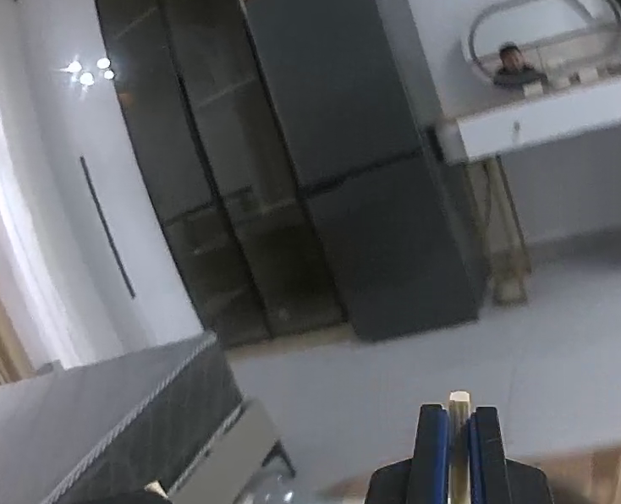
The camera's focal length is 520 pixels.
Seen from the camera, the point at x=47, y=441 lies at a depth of 3.4 ft.
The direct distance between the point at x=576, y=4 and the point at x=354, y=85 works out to 3.1 ft.
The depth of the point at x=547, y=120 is 5.0 ft.
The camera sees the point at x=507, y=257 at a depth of 7.0 ft.
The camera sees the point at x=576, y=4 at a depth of 5.6 ft.
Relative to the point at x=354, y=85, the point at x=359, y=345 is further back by 1.1 ft.
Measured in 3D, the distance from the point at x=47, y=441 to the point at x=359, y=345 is 4.2 ft.
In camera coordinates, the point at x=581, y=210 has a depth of 6.6 ft.
